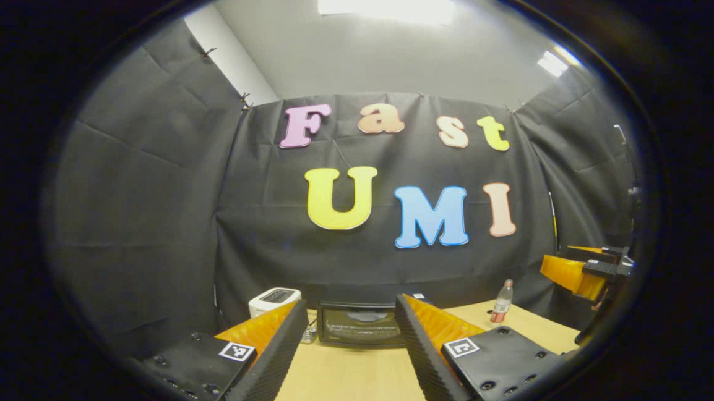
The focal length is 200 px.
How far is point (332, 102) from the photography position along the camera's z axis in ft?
4.090

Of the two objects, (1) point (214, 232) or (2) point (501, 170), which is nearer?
(1) point (214, 232)

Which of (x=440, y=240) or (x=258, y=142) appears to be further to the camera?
(x=258, y=142)

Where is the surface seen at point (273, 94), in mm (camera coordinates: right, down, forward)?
(-1146, -1735, 2265)

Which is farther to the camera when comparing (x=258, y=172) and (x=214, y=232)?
(x=258, y=172)

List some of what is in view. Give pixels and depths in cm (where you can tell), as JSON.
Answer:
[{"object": "small black electric oven", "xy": [359, 324], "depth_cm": 49.5}, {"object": "wooden table", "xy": [345, 387]}, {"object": "white toaster", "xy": [274, 300], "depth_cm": 53.1}, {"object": "plastic bottle", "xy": [502, 303]}]

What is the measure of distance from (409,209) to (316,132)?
759 millimetres

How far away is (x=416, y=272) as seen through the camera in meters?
0.845

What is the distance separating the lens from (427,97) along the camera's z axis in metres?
1.214

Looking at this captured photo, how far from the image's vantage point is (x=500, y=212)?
0.895 meters

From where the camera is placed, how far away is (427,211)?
0.921 metres

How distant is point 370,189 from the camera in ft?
3.156

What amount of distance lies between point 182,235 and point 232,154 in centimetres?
68.0

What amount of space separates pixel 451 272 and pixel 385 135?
91.5 centimetres

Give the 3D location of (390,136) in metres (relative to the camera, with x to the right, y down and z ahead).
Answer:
(0.195, -0.421, 1.087)

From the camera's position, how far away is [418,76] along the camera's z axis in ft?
6.216

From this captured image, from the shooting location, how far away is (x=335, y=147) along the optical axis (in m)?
1.084

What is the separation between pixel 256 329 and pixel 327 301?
0.526 m
